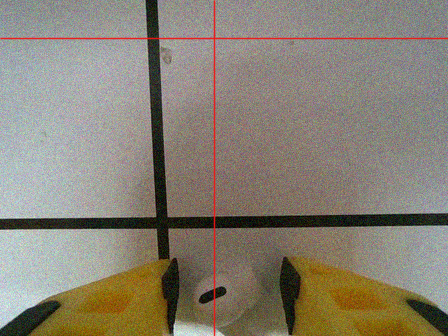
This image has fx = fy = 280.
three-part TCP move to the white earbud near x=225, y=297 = left: 1 millimeter / down: 1 millimeter / back: 9 millimeters
